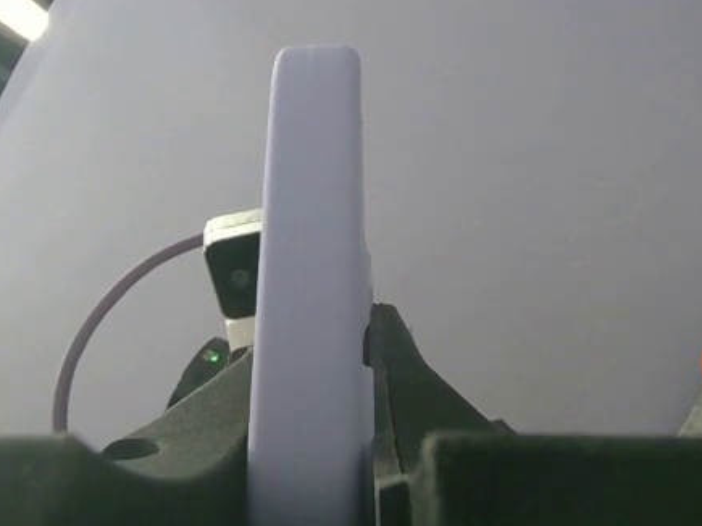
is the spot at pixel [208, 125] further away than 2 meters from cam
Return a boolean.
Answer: false
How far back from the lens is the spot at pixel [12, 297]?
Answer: 87.0 centimeters
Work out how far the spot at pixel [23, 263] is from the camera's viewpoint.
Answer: 86.9 centimeters
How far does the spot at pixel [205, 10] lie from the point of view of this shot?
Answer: 84.4 centimeters
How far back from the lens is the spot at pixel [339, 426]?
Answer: 7.7 centimeters
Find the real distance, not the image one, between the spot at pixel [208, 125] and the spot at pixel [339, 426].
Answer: 80.5 centimeters
